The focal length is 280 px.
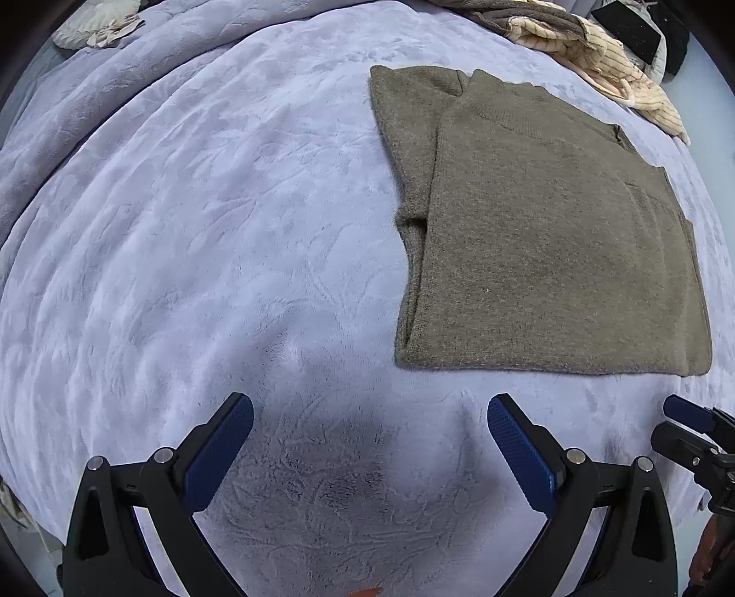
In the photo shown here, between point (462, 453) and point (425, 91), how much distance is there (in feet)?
0.879

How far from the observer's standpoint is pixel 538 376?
0.141 metres

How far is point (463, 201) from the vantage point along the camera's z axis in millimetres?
162

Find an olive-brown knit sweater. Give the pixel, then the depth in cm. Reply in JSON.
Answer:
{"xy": [542, 230], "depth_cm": 16.4}

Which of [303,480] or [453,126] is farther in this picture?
[453,126]

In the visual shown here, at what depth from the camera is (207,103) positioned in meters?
0.171

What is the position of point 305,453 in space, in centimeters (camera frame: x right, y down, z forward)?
(-3.2, 7.1, 12.6)

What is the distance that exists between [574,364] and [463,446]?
0.087 metres

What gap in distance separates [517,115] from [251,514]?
1.186 ft

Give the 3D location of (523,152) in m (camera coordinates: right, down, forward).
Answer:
(0.125, -0.129, 0.178)

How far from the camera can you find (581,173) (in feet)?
0.598

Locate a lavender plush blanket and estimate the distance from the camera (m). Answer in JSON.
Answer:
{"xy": [207, 207], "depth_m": 0.152}

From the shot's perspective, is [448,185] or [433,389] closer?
[433,389]

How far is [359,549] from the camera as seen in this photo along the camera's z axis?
111 mm

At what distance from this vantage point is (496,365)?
13.8 centimetres

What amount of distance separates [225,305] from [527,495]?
0.162 m

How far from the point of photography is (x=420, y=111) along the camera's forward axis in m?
0.177

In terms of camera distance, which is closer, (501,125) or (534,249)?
(534,249)

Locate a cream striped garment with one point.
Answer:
(597, 60)

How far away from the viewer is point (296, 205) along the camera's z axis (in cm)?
15.9
